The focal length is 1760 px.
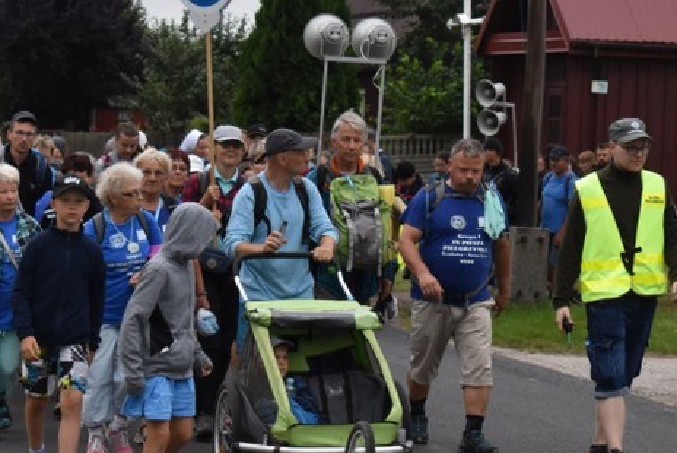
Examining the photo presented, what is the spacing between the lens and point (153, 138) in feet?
176

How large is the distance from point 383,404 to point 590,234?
1.54m

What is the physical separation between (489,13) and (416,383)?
94.2 feet

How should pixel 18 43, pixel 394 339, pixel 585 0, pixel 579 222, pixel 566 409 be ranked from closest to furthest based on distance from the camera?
pixel 579 222 → pixel 566 409 → pixel 394 339 → pixel 585 0 → pixel 18 43

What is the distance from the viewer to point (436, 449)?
10.7 meters

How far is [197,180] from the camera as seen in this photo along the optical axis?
12.1 metres

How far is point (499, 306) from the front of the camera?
34.5ft

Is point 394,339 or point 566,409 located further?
point 394,339

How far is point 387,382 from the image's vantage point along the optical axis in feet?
30.5

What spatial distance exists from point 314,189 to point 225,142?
1.34 metres

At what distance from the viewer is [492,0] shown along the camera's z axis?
38.9 meters

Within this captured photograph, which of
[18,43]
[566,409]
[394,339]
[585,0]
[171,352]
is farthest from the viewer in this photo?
[18,43]

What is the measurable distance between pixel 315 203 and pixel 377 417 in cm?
149

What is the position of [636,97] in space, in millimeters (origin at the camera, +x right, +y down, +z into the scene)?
(6166, -2667, 36142)

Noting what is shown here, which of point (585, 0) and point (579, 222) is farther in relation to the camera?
point (585, 0)

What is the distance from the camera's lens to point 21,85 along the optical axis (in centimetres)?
7042

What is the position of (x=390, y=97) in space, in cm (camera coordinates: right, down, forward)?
(128, -319, 4329)

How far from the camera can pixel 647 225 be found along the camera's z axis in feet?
32.2

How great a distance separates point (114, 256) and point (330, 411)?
1510 millimetres

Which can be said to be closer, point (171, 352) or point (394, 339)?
point (171, 352)

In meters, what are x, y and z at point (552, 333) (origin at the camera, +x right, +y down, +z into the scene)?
(2.09, 1.05, 17.15)

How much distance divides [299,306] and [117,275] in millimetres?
1203

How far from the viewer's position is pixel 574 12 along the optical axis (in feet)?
115
